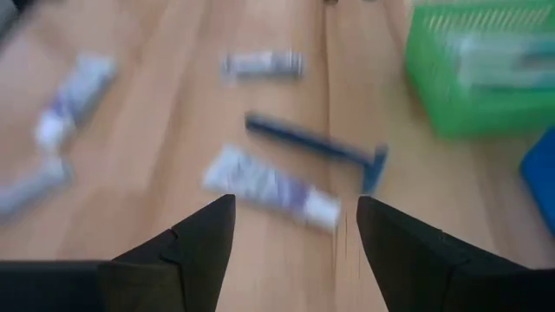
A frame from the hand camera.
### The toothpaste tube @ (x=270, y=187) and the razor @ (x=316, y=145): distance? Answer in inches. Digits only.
2.0

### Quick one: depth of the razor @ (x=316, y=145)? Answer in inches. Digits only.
8.4

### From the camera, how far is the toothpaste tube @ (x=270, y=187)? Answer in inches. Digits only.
7.6

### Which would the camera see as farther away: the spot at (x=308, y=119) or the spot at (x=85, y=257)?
spot at (x=308, y=119)

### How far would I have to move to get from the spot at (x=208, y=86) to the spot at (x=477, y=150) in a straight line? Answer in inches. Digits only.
9.3

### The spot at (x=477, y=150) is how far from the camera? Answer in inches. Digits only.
8.9

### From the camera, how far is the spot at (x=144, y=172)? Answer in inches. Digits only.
8.5

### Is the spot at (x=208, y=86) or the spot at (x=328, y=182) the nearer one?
spot at (x=328, y=182)

